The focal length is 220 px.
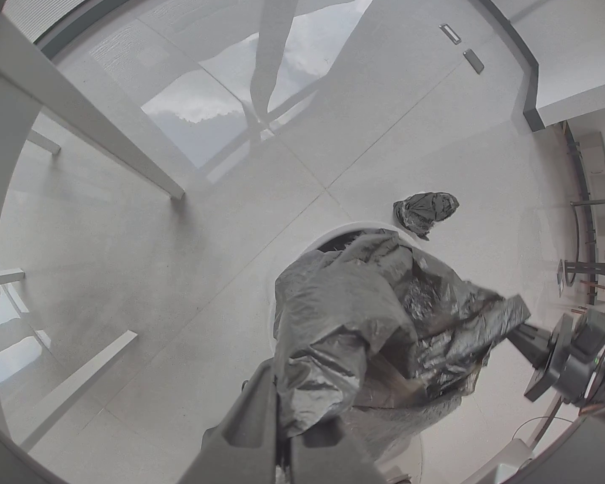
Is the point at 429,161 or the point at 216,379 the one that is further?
the point at 429,161

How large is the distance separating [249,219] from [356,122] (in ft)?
1.208

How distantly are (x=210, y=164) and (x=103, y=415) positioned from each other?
2.347ft

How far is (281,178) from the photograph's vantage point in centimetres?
46.5

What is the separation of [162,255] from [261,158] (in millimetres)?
296

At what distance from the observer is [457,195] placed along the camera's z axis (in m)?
0.617

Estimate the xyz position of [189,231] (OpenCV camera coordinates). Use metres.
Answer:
(-0.230, -0.022, 0.410)

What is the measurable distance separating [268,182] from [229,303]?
27.2 cm

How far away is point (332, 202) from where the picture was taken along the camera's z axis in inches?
19.57

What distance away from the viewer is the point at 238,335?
0.436 m

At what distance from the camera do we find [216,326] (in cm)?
42.3

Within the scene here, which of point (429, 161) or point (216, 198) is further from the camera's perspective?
point (429, 161)

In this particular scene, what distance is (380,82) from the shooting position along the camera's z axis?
1.790 ft

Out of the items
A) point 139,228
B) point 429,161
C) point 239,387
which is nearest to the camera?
point 139,228

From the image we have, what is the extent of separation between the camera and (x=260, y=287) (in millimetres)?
451

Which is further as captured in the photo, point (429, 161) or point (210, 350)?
point (429, 161)

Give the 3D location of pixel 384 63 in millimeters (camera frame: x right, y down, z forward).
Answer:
(268, -549, 554)

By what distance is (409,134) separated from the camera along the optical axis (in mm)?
566

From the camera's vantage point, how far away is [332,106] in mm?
502

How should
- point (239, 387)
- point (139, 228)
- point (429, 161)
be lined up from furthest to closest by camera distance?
point (429, 161) > point (239, 387) > point (139, 228)

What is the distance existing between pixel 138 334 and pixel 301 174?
0.509 m

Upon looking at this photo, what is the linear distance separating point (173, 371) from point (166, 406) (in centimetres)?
11.2

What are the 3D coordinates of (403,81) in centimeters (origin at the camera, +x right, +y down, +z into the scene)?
(32.8, -50.1, 57.1)
